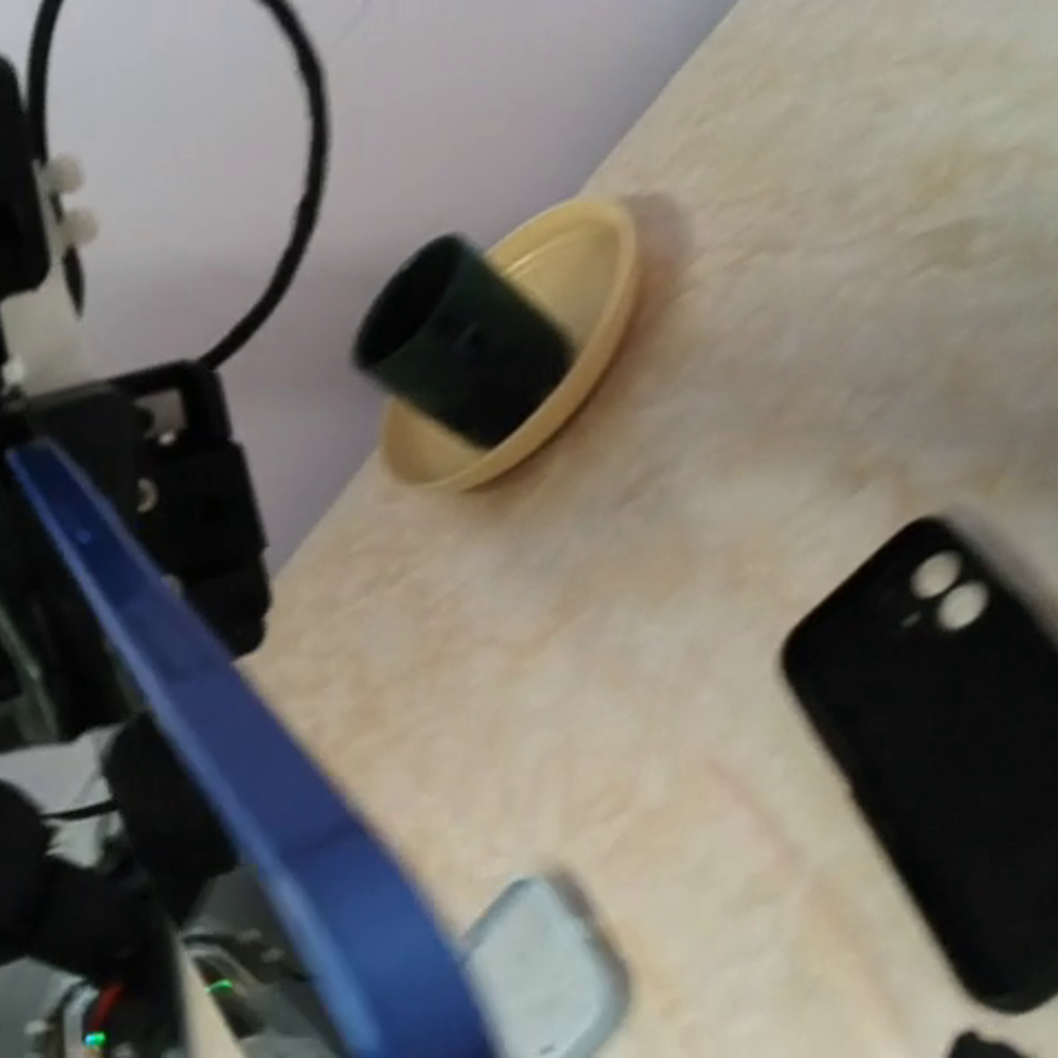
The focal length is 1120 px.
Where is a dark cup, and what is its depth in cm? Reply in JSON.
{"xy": [452, 340], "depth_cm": 54.2}
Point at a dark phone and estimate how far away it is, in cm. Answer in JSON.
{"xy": [1037, 832], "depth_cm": 27.6}
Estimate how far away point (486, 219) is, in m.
0.758
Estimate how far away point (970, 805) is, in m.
0.295
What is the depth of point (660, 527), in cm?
47.3
